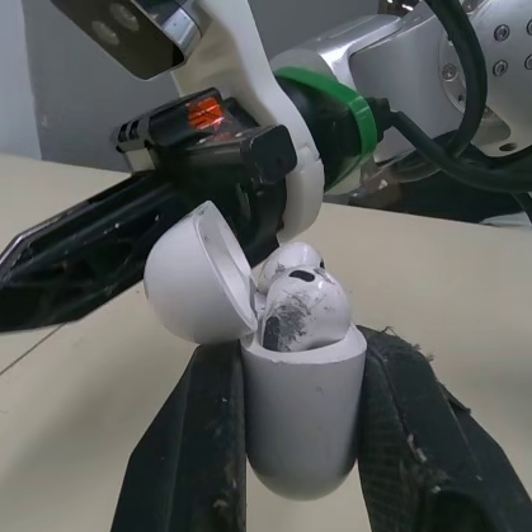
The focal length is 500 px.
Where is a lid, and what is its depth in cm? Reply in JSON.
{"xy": [199, 286], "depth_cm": 7.9}
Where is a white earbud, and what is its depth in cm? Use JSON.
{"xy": [307, 311], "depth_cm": 7.7}
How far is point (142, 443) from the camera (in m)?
0.068
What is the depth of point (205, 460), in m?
0.061
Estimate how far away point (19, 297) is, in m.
0.125
